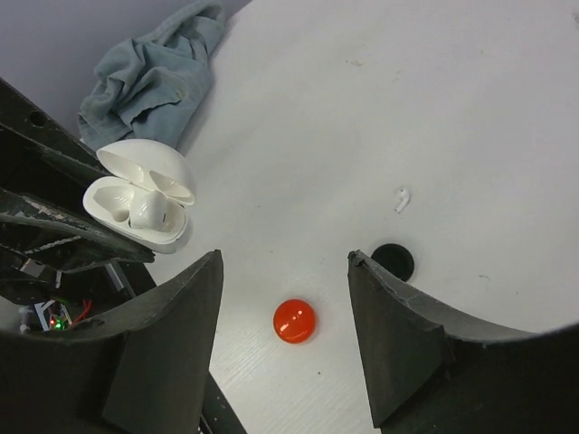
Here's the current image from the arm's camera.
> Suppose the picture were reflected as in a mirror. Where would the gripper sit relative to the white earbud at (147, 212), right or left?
left
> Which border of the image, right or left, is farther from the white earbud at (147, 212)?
right
